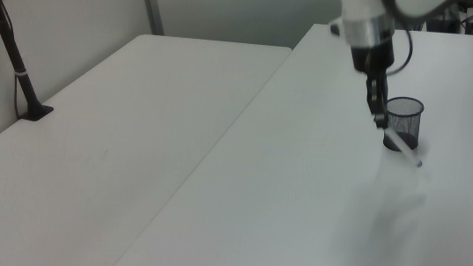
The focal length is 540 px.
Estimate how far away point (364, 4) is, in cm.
88.7
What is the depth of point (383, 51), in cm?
93.8
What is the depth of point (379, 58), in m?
0.943
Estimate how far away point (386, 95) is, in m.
0.997
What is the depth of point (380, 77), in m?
0.967
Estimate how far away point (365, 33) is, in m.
0.912
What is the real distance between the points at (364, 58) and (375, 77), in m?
0.042
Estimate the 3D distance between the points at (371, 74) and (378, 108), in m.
0.072
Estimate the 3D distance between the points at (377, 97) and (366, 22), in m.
0.133
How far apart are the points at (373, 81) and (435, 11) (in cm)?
19.7
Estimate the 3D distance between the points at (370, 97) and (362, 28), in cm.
12.3
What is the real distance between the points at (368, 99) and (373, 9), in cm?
15.7
